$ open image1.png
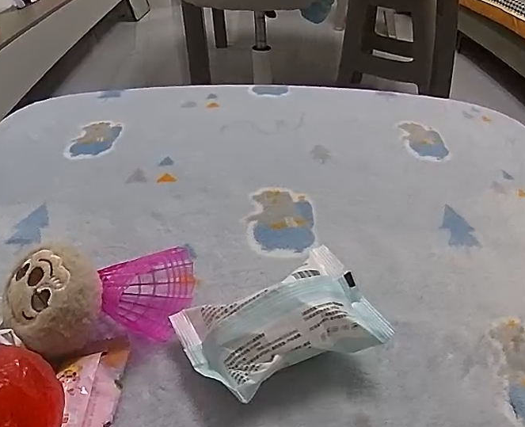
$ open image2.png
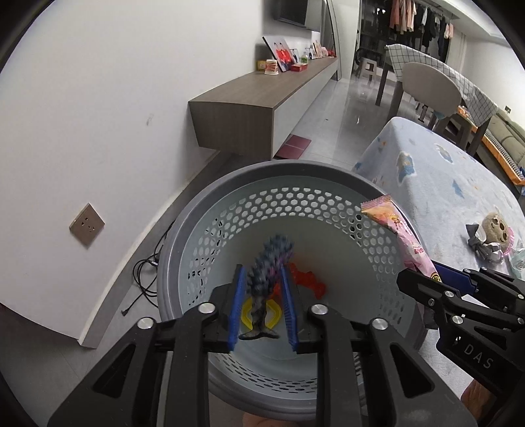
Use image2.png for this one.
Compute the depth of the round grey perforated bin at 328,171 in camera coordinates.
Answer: Depth: 23.2 cm.
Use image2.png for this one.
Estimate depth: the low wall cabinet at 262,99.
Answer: Roughly 57.1 cm from the viewpoint.
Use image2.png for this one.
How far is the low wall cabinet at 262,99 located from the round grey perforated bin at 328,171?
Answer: My estimate is 48.1 cm.
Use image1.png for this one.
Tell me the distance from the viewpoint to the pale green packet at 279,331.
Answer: About 24.4 cm from the camera.
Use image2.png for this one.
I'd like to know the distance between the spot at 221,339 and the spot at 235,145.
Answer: roughly 69.4 cm
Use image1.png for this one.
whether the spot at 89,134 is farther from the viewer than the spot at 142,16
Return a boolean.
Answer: false
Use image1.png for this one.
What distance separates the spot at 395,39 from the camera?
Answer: 176.4 cm.
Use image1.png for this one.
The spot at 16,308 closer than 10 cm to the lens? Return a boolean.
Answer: false
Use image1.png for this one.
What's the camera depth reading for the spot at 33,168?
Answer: 44.9 cm.
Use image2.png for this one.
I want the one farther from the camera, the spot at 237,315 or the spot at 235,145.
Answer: The spot at 235,145 is farther.
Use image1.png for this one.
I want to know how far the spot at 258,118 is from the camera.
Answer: 53.6 cm from the camera.
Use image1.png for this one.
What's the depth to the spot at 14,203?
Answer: The spot at 14,203 sits about 39.9 cm away.
